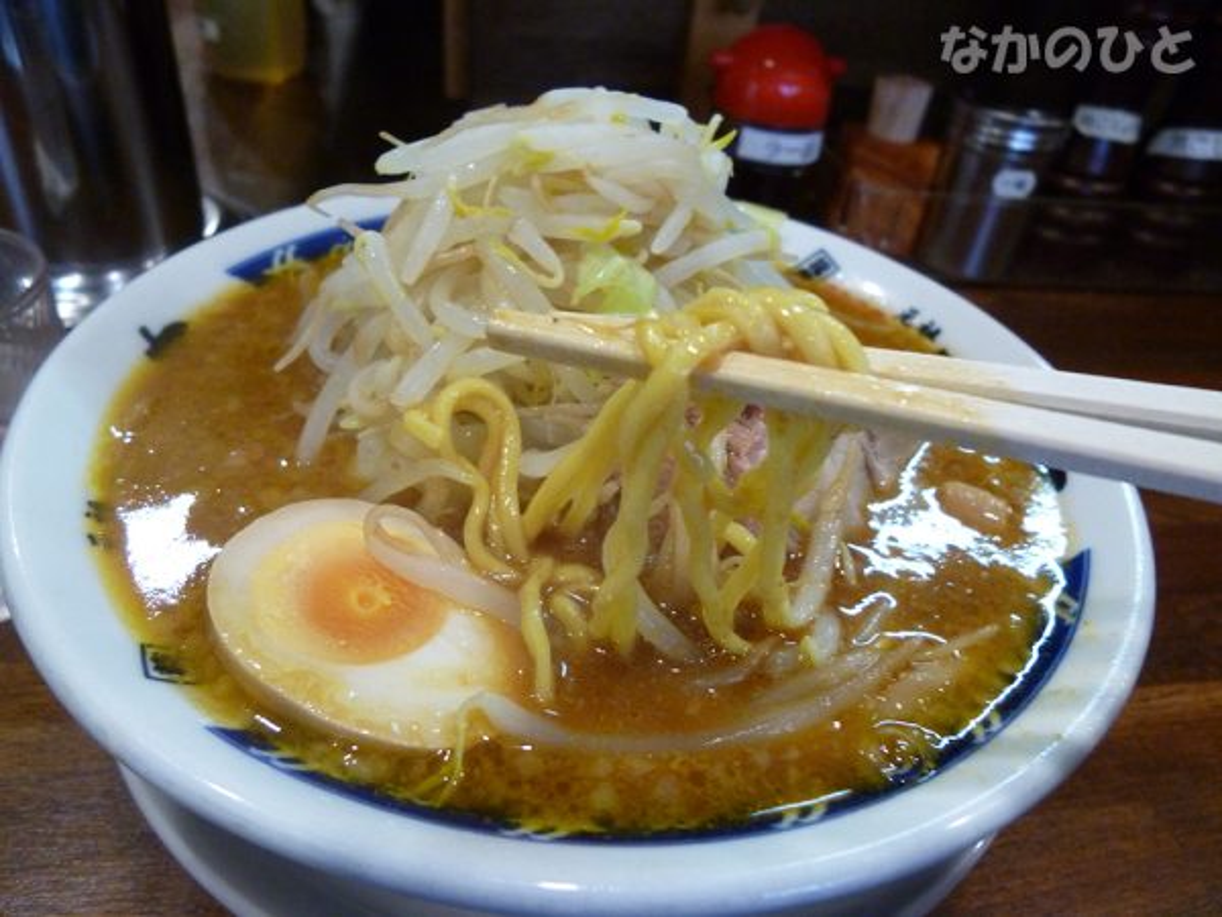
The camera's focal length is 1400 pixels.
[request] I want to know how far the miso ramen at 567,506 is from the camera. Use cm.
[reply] 30
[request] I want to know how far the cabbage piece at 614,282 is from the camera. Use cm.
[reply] 32
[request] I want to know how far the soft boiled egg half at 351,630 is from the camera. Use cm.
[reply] 27
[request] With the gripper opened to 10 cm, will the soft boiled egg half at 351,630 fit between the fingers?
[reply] Yes.
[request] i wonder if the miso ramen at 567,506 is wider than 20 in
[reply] No.
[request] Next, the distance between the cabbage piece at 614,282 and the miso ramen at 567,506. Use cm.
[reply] 6
